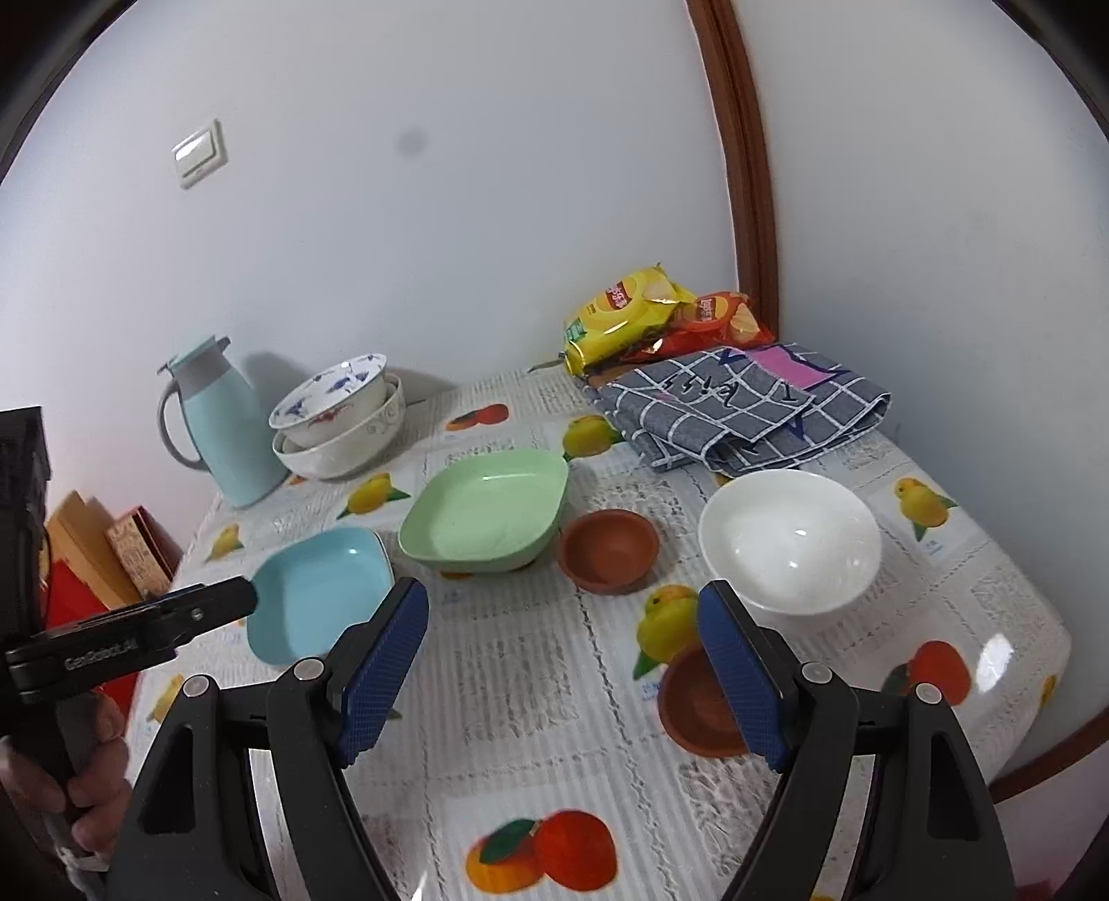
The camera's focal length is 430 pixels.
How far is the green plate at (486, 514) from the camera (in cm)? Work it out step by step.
Actual size ≈ 13.7 cm
Edges: (410, 510), (559, 510)
Size in pixels = 559 − 410 = 149 px
Depth = focal length × actual size ÷ size in pixels = 430 × 13.7 ÷ 149 = 39.5 cm
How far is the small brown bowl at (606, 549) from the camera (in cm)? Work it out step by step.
Actual size ≈ 7.0 cm
Edges: (559, 551), (658, 551)
Size in pixels = 658 − 559 = 99 px
Depth = focal length × actual size ÷ size in pixels = 430 × 7.0 ÷ 99 = 30.4 cm
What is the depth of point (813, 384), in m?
0.396
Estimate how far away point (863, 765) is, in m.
0.146
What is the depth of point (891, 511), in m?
0.280
